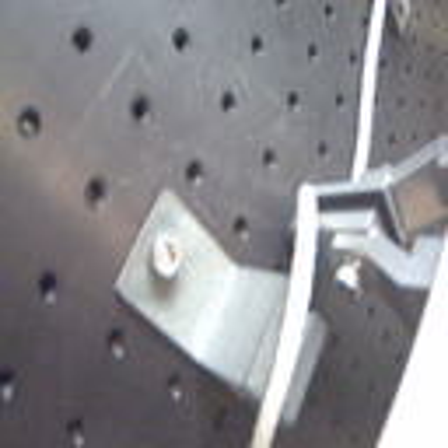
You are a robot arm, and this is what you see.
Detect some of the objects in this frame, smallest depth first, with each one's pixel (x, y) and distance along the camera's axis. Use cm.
- silver screw: [166, 257]; 10.8 cm
- white cable: [306, 236]; 11.4 cm
- grey metal bracket: [225, 316]; 11.9 cm
- white cable: [365, 120]; 17.8 cm

